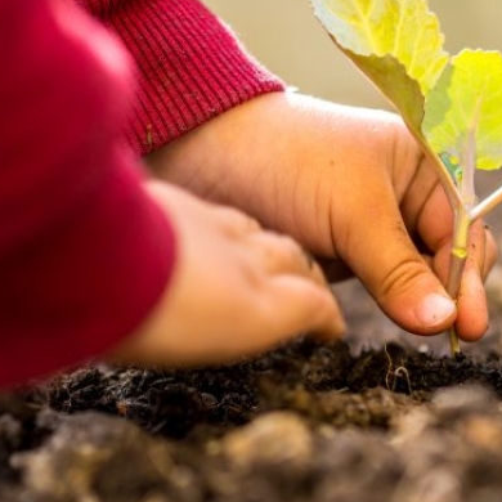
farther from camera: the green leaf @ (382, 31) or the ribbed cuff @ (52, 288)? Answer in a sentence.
The green leaf is the farther one.
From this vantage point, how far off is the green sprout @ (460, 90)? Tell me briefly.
Somewhere near 51.7 cm.
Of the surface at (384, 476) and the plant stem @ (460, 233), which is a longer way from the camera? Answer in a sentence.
The plant stem @ (460, 233) lies farther out.
